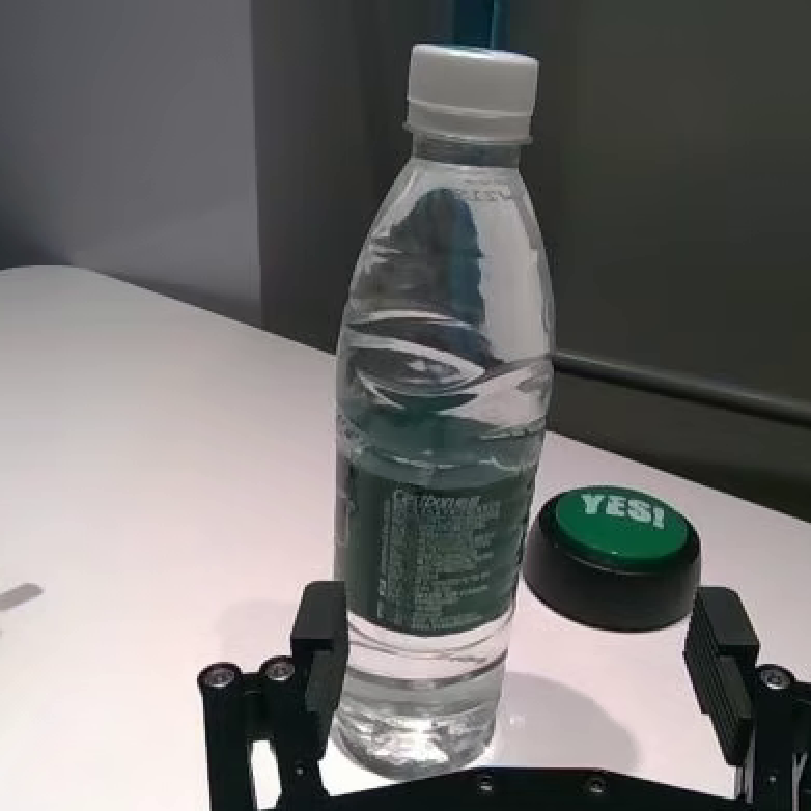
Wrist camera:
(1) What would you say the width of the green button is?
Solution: 6.3 centimetres
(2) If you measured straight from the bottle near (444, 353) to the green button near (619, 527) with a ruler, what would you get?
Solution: 19.4 centimetres
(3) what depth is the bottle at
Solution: 22.0 centimetres
